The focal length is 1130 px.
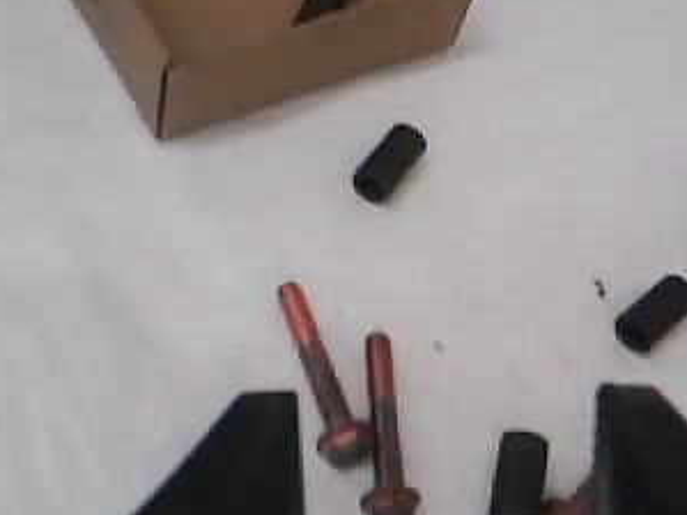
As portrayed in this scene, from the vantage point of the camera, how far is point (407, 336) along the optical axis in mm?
466

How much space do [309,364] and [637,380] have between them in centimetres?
13.9

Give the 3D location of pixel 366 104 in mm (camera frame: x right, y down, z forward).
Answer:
(11, -72, 531)

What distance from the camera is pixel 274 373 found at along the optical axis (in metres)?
0.45

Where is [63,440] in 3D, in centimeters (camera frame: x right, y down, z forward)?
(-9.8, 6.4, 41.9)

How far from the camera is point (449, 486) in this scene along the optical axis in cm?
43.4

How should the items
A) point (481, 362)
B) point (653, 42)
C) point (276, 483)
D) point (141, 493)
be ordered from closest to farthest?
point (276, 483)
point (141, 493)
point (481, 362)
point (653, 42)

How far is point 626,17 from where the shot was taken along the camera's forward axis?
0.59 metres

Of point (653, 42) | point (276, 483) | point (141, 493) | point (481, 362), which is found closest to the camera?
point (276, 483)

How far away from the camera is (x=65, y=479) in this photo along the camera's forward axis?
0.41 metres

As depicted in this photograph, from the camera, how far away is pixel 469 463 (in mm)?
440

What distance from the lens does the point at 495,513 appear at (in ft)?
1.38

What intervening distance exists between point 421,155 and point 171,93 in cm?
11.7

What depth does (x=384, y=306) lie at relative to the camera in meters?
0.47

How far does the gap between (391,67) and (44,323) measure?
0.21m

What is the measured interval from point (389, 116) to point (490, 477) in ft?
0.58

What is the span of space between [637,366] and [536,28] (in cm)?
19.6

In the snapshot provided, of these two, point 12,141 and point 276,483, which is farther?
point 12,141

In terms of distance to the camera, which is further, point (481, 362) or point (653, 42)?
point (653, 42)

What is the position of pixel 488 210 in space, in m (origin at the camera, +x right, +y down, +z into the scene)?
(0.065, -0.021, 0.509)

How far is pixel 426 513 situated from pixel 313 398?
6.0cm

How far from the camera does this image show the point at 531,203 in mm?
516
